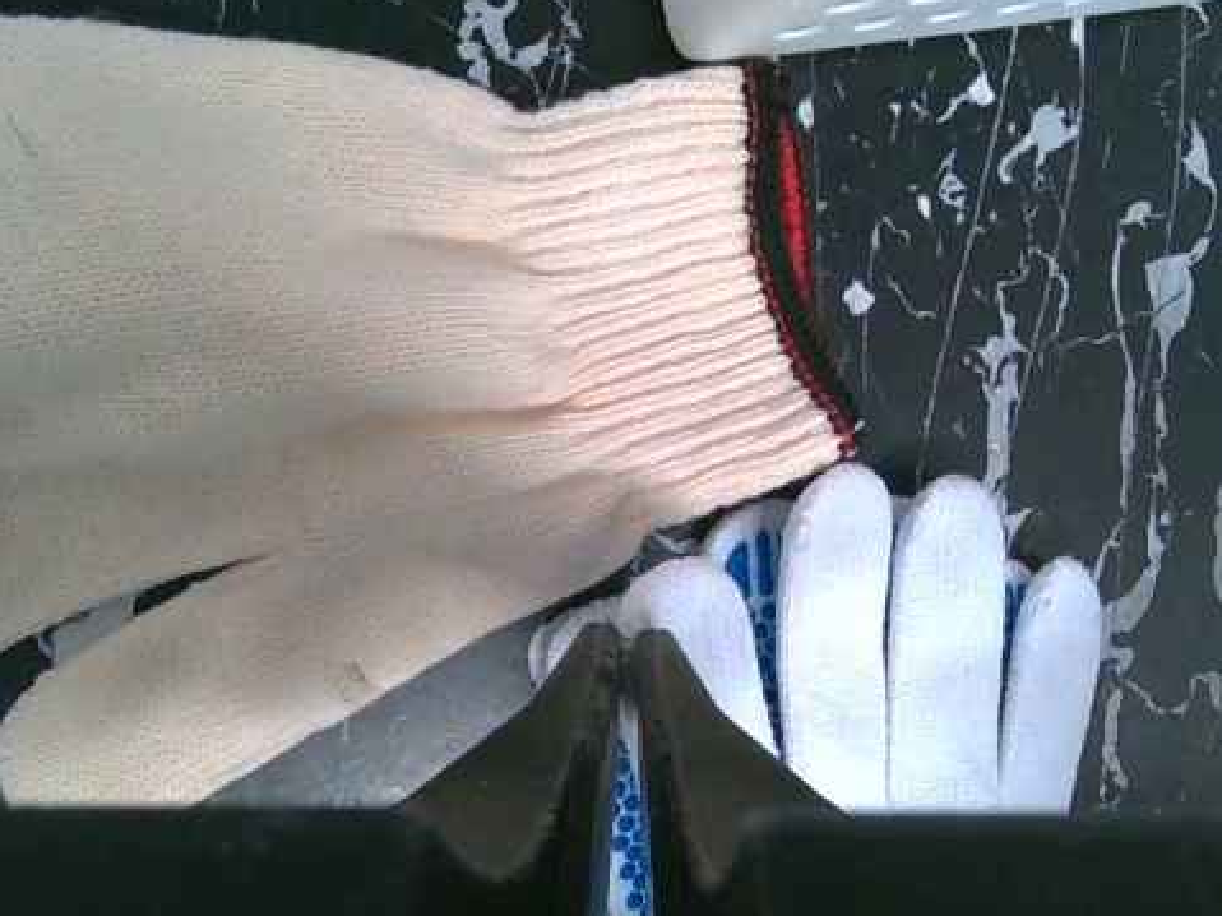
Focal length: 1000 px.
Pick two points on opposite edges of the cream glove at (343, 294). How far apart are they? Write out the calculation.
Actual span ≈ 10.7 cm
Opposite edges: (343, 54), (343, 718)
Apparent span = 718 - 54 = 664 px
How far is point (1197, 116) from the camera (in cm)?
21.7
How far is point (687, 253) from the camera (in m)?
0.17
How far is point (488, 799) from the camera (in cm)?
8.2
